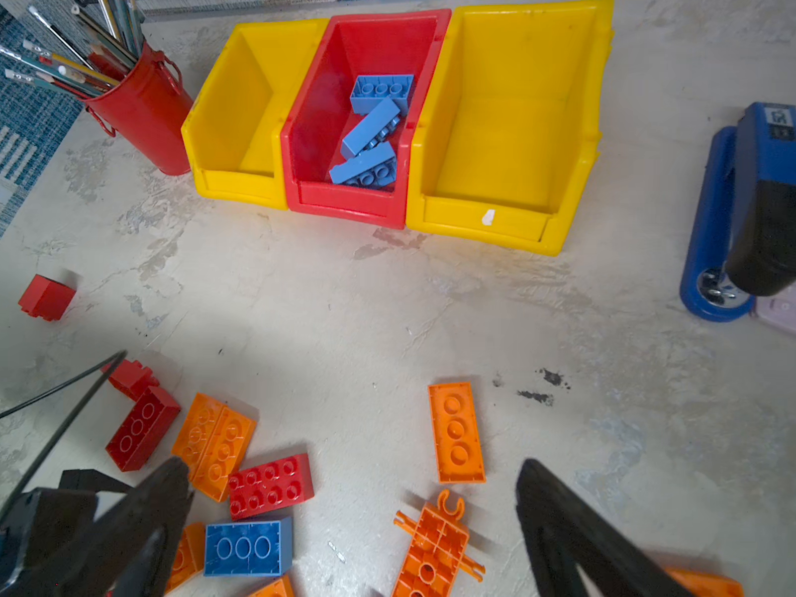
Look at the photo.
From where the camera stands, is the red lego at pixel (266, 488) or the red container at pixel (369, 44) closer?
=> red lego
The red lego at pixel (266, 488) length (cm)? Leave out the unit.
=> 6.8
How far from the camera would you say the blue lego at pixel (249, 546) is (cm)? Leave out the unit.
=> 25.2
